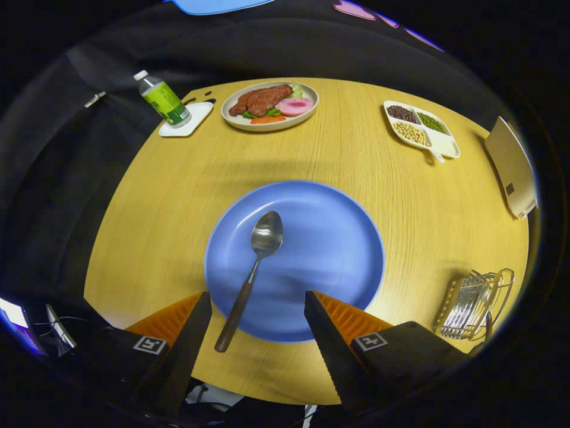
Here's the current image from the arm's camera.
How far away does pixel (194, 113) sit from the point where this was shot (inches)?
16.2

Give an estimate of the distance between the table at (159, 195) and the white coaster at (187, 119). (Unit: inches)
9.8

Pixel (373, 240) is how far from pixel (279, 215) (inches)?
4.8

